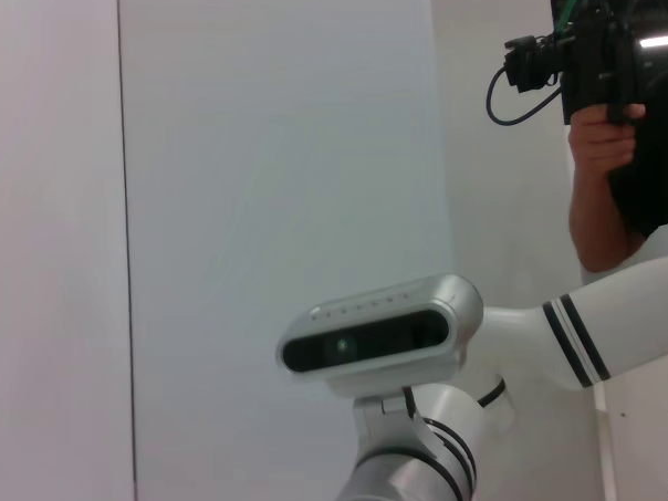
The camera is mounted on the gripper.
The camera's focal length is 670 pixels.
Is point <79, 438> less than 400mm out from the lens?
No
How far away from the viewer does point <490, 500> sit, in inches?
Approx. 60in
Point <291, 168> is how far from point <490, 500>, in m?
Approx. 1.03m
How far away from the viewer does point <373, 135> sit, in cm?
Approx. 83cm
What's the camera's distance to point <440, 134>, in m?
Approx. 0.84m
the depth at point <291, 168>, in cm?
Approx. 83cm
